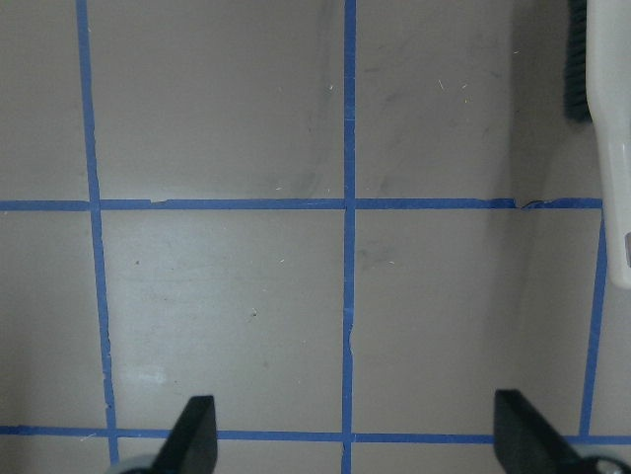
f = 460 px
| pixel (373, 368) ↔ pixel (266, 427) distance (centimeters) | 12.6 |
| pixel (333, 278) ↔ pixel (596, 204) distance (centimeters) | 25.3 |
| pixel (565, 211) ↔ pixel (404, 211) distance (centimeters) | 14.8 |
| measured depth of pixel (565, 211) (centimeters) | 42.3 |
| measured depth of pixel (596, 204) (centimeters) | 42.0 |
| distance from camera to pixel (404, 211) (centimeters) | 42.8 |
